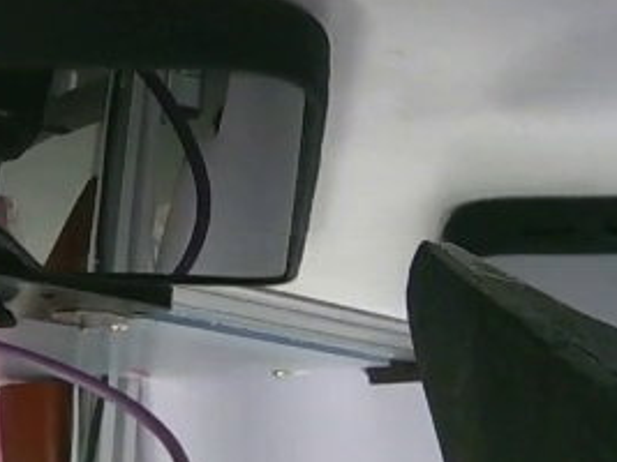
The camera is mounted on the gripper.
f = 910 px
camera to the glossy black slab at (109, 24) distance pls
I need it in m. 0.124
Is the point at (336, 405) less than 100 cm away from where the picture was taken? yes
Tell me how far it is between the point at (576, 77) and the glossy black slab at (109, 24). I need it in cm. 7.9
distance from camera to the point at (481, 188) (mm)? 215
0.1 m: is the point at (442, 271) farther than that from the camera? yes
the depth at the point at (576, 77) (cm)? 15.7
